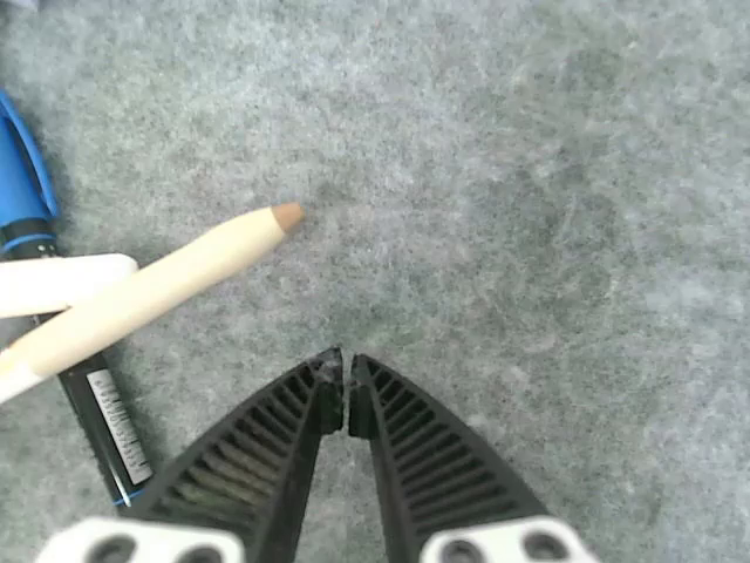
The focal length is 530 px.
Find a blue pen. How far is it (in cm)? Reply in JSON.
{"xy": [24, 176], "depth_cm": 12.9}
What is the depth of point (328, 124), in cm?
14.2
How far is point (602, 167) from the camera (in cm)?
14.3
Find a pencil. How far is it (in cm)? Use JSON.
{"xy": [142, 294], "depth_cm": 11.5}
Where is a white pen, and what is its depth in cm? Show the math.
Pixel: (59, 285)
Opposite edges: (66, 258), (70, 307)
Span in pixels = √((70 - 66)² + (307 - 258)²) = 49 px
True span ≈ 1.2 cm
Depth = focal length × true span / span in pixels = 530 × 1.2 / 49 = 13.0 cm
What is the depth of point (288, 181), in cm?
14.0
